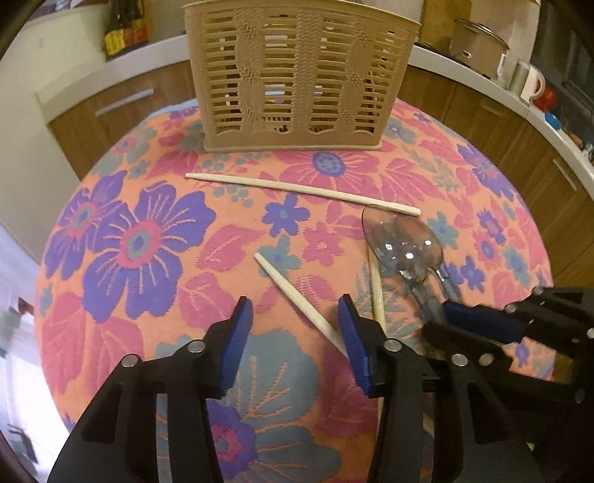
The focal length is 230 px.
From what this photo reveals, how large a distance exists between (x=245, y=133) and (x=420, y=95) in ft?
1.656

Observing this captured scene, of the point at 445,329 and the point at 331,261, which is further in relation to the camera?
the point at 331,261

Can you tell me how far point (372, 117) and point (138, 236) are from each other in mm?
228

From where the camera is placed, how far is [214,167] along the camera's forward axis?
0.628 ft

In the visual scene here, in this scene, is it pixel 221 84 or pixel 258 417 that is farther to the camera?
pixel 221 84

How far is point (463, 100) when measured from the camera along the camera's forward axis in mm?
439

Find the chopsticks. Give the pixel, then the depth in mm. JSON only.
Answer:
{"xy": [302, 189], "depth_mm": 177}

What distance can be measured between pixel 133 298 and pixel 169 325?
34 millimetres

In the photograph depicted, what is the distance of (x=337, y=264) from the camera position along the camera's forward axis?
14.7 cm

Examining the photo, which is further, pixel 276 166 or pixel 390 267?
pixel 276 166

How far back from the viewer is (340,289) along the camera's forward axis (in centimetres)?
13.8

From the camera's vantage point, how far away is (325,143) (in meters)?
0.211

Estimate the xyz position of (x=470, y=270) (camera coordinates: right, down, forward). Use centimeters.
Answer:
(14.2, 2.3, 15.1)

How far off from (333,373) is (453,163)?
27.6 cm

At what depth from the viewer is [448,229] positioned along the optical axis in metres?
0.172

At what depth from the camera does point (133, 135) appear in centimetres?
22.5

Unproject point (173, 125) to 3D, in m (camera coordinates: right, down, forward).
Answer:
(-0.154, -0.146, 0.235)

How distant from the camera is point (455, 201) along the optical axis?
193mm

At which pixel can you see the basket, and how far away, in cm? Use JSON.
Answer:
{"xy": [296, 73], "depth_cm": 14.7}
